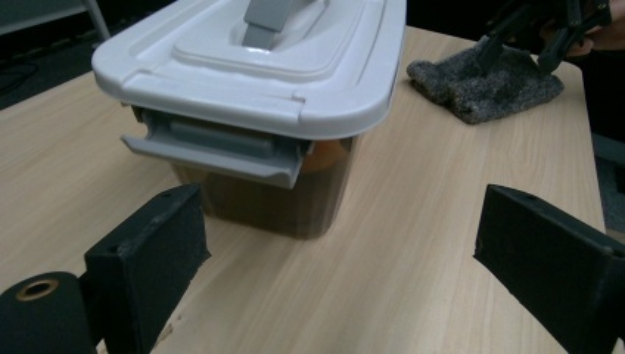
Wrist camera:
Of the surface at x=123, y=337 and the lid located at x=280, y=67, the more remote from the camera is the lid located at x=280, y=67.
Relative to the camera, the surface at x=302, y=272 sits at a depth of 9.3 inches.
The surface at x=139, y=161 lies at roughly 12.2 inches from the camera.
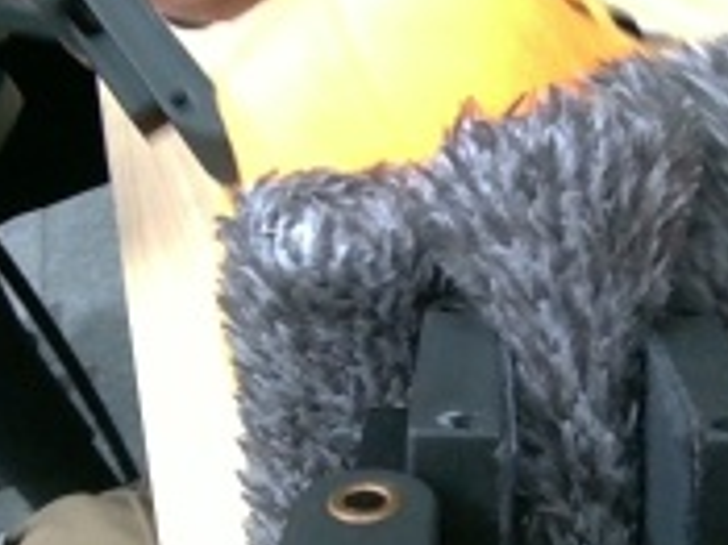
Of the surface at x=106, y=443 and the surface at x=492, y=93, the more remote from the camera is the surface at x=106, y=443.
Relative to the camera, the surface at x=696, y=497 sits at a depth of 2.8 inches.
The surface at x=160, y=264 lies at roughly 14.0 inches from the camera.
